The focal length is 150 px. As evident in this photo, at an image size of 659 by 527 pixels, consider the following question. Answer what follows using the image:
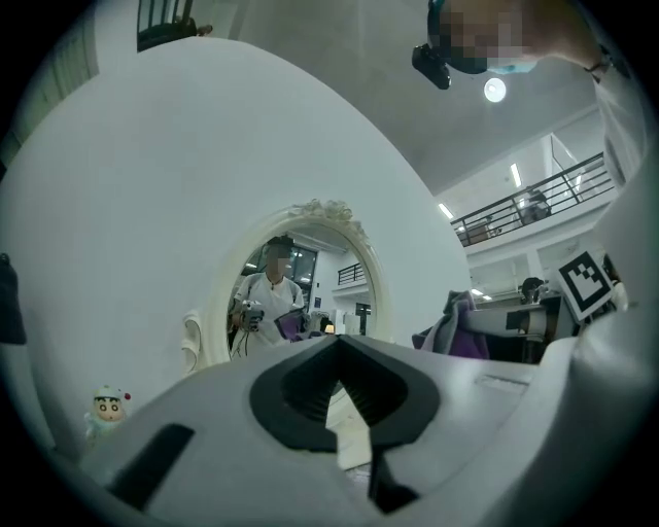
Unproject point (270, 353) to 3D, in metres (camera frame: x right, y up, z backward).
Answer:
(-0.036, -0.054, -0.079)

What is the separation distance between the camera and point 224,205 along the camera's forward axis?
1.116 feet

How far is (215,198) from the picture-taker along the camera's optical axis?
33.0cm

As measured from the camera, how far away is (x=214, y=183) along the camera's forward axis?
333mm

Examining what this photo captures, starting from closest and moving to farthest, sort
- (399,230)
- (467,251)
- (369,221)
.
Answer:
(369,221) < (399,230) < (467,251)

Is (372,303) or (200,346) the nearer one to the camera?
(200,346)

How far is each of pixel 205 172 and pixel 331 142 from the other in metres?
0.580

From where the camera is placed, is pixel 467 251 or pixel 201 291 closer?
pixel 201 291

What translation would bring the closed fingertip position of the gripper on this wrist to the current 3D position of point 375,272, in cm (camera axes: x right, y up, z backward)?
(14.5, 1.0, -43.6)

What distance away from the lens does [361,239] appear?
21.29 inches

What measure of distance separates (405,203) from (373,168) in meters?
0.289

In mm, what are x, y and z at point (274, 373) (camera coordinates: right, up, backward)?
(-27, -52, -60)

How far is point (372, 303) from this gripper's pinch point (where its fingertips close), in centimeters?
46.6

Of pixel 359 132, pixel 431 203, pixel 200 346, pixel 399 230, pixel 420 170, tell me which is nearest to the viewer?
pixel 200 346

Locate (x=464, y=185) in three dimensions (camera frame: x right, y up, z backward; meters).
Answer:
(3.674, 2.075, -3.306)

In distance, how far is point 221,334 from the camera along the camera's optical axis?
0.289 m

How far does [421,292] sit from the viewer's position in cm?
69.8

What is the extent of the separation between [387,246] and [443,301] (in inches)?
22.77

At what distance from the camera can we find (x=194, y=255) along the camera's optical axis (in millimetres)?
280

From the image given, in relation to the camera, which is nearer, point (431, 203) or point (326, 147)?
point (326, 147)

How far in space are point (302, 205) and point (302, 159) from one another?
22.7cm

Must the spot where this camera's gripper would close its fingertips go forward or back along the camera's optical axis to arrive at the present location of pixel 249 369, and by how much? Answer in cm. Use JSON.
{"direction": "back", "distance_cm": 4.8}

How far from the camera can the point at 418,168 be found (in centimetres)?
380.4

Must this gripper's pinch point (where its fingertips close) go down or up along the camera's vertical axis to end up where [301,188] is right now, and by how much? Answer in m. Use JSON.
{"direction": "up", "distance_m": 0.287}

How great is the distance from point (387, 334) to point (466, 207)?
5200mm

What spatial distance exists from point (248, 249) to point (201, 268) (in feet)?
0.384

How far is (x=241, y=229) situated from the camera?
353 mm
